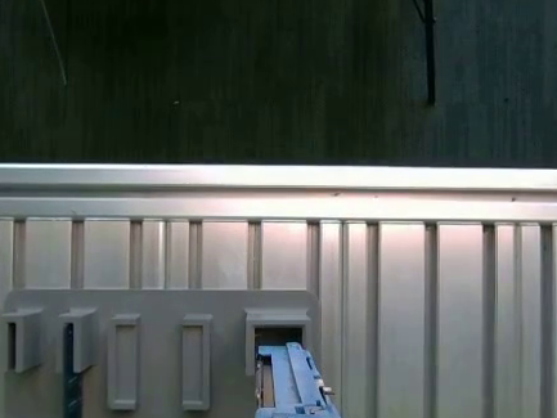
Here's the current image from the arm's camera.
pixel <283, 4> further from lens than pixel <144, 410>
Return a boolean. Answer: true
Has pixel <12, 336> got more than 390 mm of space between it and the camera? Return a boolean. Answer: false
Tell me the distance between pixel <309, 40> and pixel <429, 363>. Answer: 1004 mm
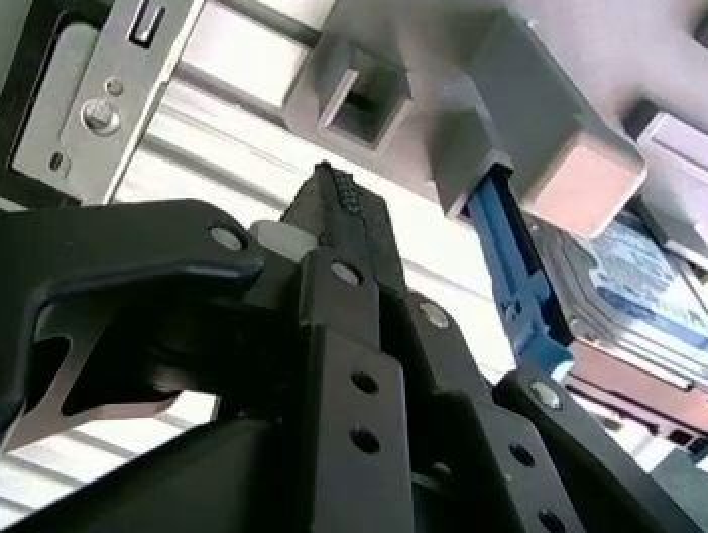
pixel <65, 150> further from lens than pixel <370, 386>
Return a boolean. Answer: true
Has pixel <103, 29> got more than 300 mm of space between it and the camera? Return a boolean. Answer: false
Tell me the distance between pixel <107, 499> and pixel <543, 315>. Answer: 208 mm
